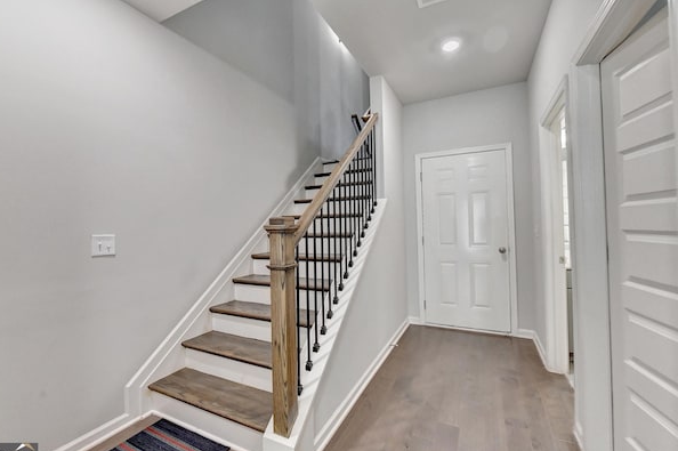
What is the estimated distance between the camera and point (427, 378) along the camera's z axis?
2.47 metres

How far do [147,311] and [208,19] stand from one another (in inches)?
87.4

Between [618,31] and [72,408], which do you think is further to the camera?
[72,408]

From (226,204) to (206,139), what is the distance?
0.53m

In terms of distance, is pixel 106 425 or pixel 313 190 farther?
pixel 313 190

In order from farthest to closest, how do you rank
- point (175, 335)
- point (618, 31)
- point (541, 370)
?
point (541, 370), point (175, 335), point (618, 31)

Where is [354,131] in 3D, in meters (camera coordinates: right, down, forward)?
(0.24, -1.49, 5.05)

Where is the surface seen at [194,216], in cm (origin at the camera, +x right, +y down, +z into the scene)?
(-107, -7, 232)

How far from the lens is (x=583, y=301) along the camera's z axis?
1605 mm

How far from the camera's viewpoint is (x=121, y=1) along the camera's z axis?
187 centimetres

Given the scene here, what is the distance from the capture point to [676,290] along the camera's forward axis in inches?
44.3

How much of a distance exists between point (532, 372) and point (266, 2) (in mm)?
4107

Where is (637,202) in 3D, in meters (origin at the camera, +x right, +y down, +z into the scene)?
(1.22, -0.09, 1.32)

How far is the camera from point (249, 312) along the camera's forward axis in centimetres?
222

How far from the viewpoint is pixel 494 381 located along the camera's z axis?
2423 mm

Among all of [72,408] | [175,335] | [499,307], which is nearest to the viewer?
[72,408]

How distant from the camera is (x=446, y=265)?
11.8 feet

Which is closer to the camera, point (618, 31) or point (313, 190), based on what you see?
point (618, 31)

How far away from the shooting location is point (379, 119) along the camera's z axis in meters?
3.09

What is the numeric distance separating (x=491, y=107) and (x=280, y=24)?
2.40 metres

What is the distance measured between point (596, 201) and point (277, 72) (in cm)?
290

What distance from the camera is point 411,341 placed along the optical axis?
10.6ft

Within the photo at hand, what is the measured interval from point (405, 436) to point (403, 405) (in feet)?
1.01
